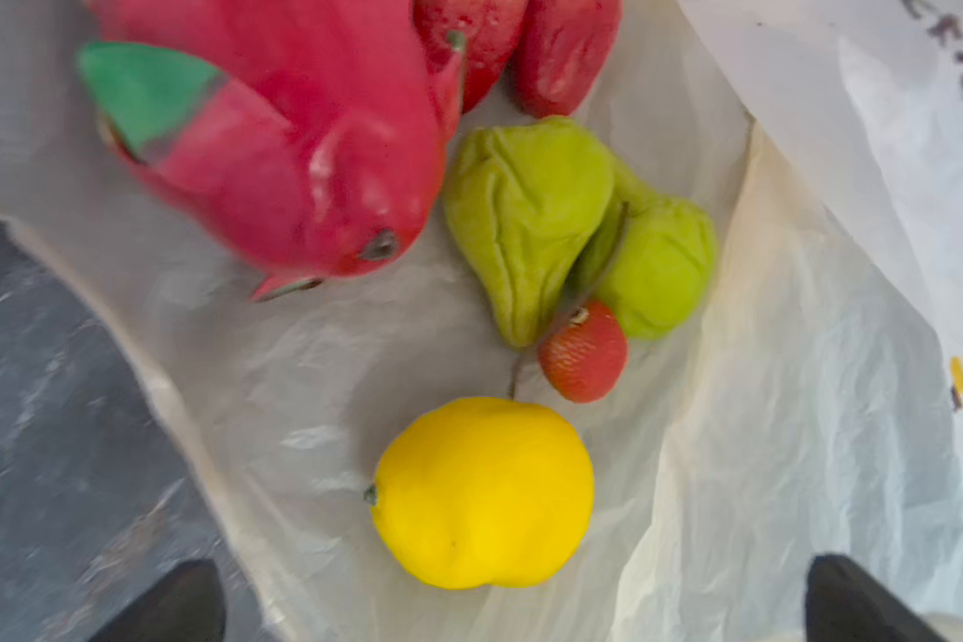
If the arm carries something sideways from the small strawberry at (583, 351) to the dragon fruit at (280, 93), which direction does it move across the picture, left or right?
Left.
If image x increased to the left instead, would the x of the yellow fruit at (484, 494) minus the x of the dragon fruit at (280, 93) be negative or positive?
Negative.
